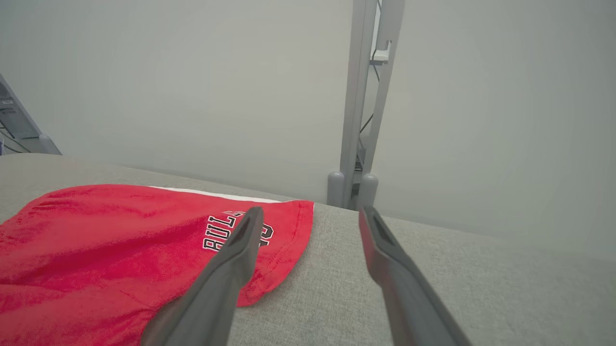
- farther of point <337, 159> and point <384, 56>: Point <337, 159>
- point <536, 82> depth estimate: 0.323 metres
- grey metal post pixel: <356, 96>
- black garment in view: False
